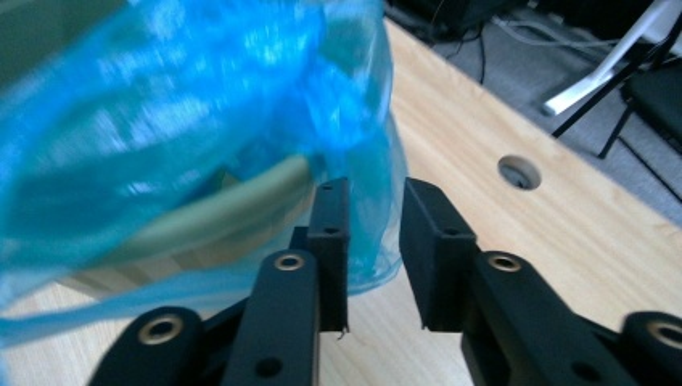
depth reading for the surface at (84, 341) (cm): 24.9
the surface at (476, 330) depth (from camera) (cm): 7.1
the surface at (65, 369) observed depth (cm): 23.8
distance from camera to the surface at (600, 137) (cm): 137.5
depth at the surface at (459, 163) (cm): 38.9
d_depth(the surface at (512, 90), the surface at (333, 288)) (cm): 140.3
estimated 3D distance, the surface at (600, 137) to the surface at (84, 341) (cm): 168.9
